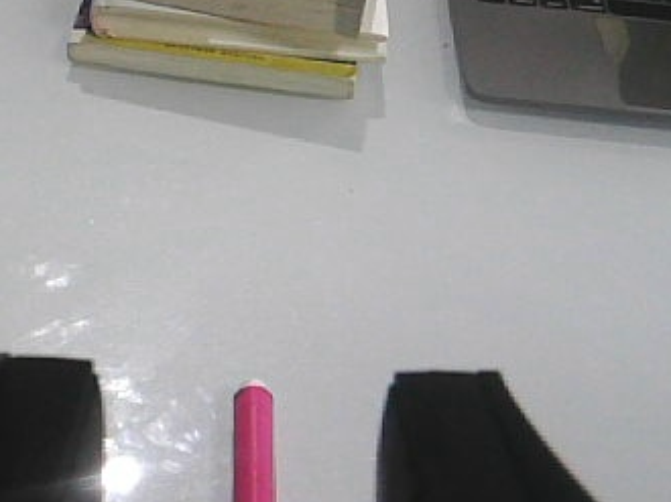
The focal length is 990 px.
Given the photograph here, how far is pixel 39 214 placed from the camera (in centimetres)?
44.6

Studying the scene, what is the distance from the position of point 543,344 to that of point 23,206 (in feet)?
0.79

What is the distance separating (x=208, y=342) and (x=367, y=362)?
0.07 m

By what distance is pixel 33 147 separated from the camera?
0.47 meters

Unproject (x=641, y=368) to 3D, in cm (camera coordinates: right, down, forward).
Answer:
(12.9, 5.0, 44.0)

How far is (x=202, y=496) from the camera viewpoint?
36.6 centimetres

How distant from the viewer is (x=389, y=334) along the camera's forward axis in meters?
0.43

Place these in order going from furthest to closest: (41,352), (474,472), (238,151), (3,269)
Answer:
(238,151) → (3,269) → (41,352) → (474,472)

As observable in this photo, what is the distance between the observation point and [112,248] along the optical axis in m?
0.44

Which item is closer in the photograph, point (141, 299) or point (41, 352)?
point (41, 352)

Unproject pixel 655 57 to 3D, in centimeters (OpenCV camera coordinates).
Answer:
(18.3, -11.1, 58.6)

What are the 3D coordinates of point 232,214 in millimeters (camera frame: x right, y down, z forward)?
(-48, -17, 465)

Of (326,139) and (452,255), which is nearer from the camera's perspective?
(452,255)

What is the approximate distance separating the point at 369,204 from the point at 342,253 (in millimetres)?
36

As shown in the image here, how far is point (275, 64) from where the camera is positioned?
521 millimetres

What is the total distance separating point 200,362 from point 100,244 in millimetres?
77

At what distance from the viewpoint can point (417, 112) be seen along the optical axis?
0.54 m

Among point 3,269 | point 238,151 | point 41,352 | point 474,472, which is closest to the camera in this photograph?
point 474,472

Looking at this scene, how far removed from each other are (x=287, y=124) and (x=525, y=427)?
1.377 ft

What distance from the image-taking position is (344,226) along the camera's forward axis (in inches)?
18.51

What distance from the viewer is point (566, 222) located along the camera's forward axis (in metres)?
0.49

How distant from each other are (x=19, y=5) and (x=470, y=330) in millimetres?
313

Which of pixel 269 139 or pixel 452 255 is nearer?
pixel 452 255
